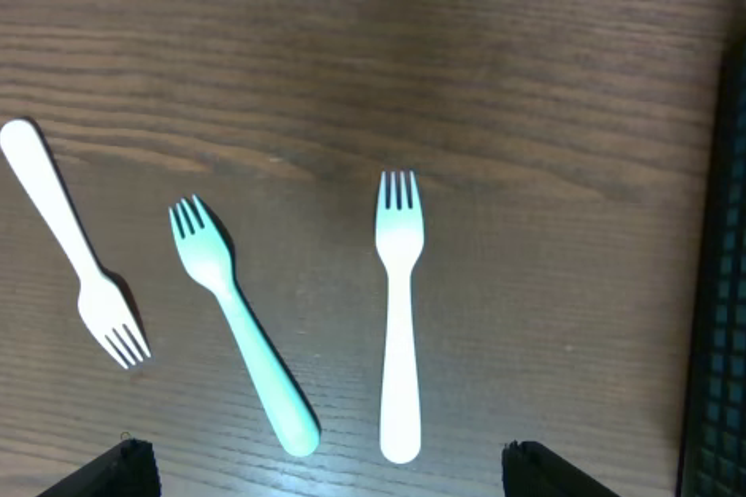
Moving sideways at a steady speed, the white handle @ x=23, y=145 would exit the picture slowest by heading which way, left or right?
Options: right | left
Answer:
right
From the camera's view, which way should the gripper move to reach the white handle: right or left?
Options: right | left
Answer:
left
